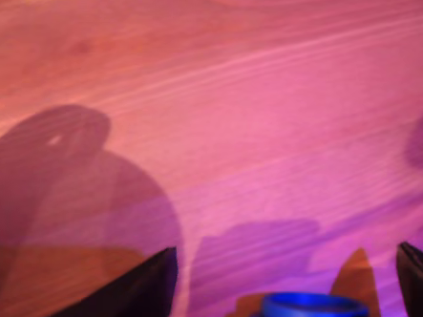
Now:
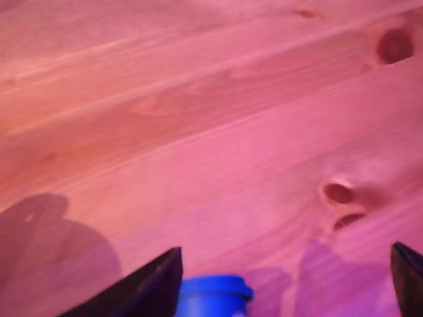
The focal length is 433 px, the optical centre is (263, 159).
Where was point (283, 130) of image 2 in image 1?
[412, 57]
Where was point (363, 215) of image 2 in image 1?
out of view
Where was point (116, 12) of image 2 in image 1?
out of view
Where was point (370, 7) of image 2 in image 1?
out of view
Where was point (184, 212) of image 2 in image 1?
[269, 166]
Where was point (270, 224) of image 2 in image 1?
[388, 205]
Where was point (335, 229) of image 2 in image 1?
out of view
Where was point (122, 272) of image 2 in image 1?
[183, 245]
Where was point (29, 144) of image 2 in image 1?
[53, 22]
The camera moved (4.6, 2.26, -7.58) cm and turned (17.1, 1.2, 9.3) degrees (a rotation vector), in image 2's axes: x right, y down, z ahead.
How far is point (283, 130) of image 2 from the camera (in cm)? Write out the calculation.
Match in image 1: (412, 57)
Lens distortion: small
With the camera's turn undone = (412, 57) rotated by (-17.1, -1.2, -9.3) degrees = (390, 167)
Parallax in x = 390 - 283 = 107 px
Pixels from centre = 390 - 263 = 127 px
Depth = (focal length * move right - pixels from centre * move ahead) / parallax = (433 * 4.6 - 127 * (-7.58)) / 107 = (1991.8 - (-962.66)) / 107 = 2954.46 / 107 = 27.6 cm
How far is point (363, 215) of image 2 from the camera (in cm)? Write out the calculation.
Match in image 1: out of view, so can't triangulate
Estimated depth ~ 23.5 cm
